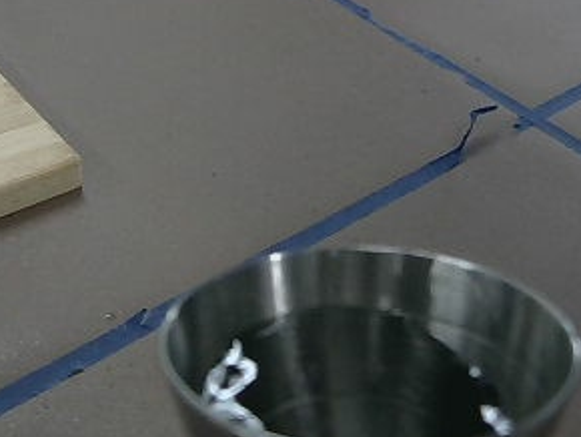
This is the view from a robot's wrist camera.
3D distance between point [249, 1] and point [347, 297] (cm): 47.9
distance between point [169, 59] and point [61, 433] (cm): 25.4
estimated depth of point [127, 133] (cm): 46.9
dist point [571, 337] to point [209, 209] (cm): 32.8
point [347, 297] distance from viewpoint (cm): 13.5
